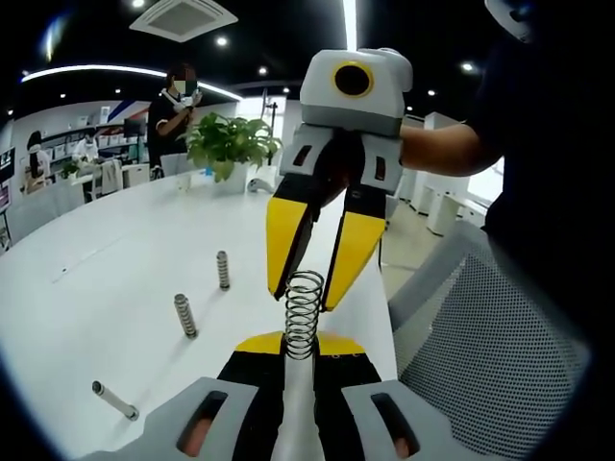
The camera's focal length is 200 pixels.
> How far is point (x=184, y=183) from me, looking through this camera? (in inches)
26.4 inches
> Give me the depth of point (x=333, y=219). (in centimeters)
59.4 centimeters
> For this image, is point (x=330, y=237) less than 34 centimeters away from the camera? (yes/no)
no
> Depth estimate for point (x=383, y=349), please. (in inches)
7.7 inches
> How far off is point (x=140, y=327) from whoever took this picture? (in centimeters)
16.6 centimeters
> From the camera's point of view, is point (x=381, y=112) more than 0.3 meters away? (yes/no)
no
